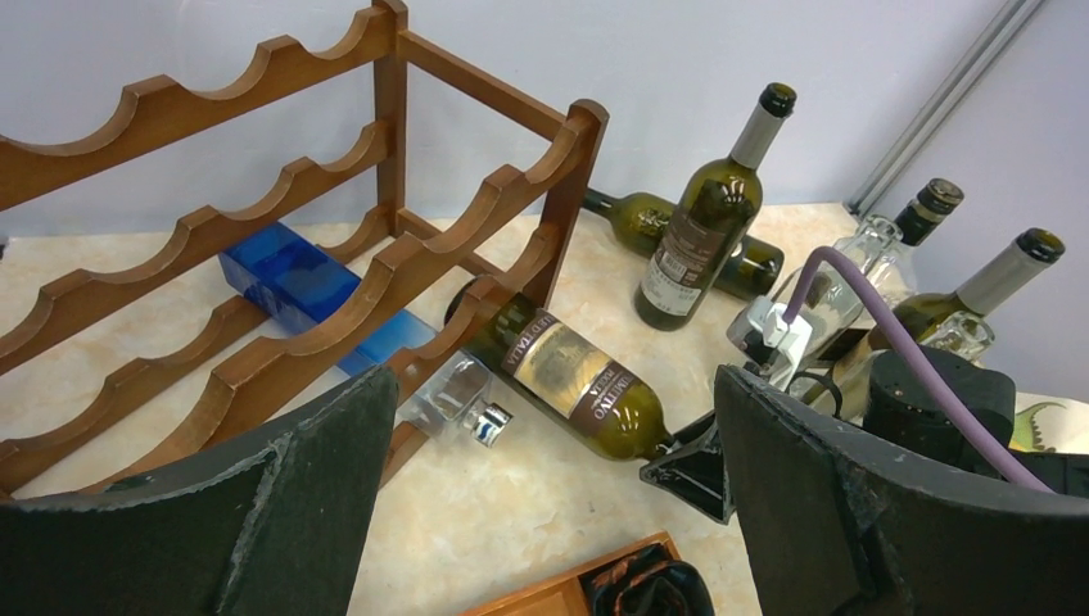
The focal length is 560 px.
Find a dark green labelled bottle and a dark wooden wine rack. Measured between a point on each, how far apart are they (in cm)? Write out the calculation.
Dark green labelled bottle: at (723, 191), depth ≈ 52.2 cm
Dark wooden wine rack: at (165, 112), depth ≈ 35.1 cm
Offset across the image ≈ 41.0 cm
Depth offset = 52.2 - 35.1 = 17.1 cm
Total distance = √(offset across the image² + depth offset²) = √(41.0² + 17.1²) = 44.4 cm
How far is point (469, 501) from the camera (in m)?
0.486
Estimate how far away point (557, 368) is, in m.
0.461
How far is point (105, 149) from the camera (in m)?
0.334
